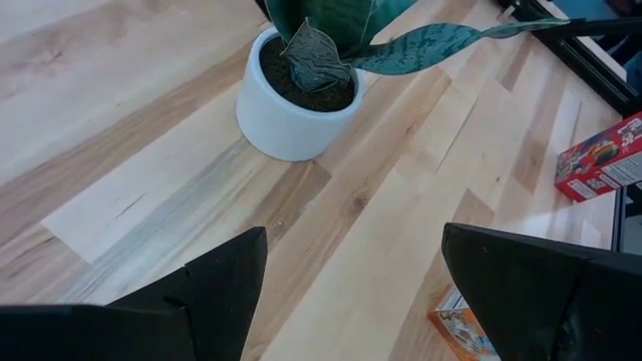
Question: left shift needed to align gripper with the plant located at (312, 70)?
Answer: Yes

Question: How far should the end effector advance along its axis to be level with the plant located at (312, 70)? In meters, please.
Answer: Around 0.125 m to go.

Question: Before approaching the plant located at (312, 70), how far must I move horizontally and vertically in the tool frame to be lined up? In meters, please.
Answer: Move the gripper 0.018 m to the left and 0.052 m up.

